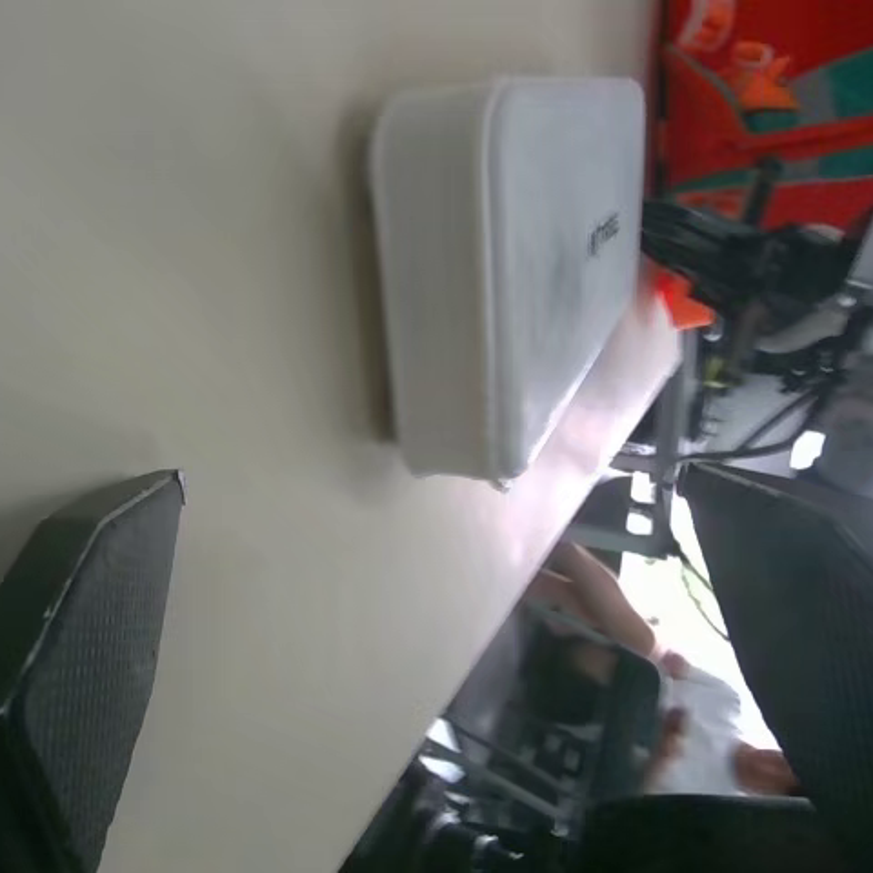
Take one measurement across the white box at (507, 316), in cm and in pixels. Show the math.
True size ~ 7.4 cm
Edges: (507, 80), (507, 479)
Size in pixels = 479 - 80 = 399 px
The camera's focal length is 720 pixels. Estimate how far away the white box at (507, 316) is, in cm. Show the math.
Distance = focal length * true size / size in pixels = 720 * 7.4 / 399 = 13.4 cm
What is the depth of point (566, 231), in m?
0.167
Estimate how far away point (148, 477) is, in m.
0.099
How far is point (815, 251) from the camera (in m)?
0.304
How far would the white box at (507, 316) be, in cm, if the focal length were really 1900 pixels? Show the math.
Distance = focal length * true size / size in pixels = 1900 * 7.4 / 399 = 35.2 cm
